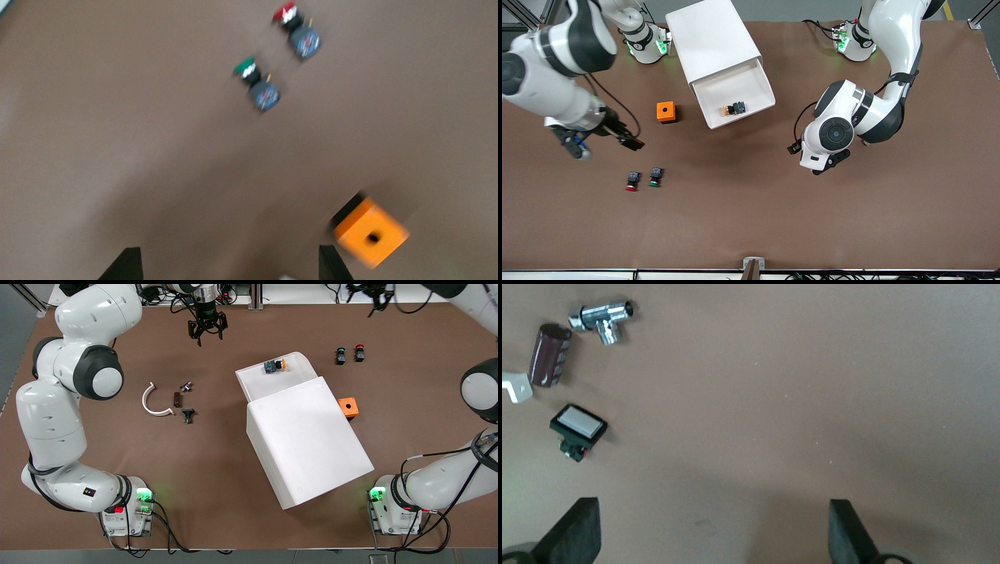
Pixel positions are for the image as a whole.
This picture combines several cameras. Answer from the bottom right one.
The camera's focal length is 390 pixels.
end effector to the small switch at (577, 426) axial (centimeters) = 24.1
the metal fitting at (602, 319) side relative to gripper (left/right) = left
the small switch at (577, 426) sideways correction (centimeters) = left by 15.9
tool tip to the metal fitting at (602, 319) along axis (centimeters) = 19.9
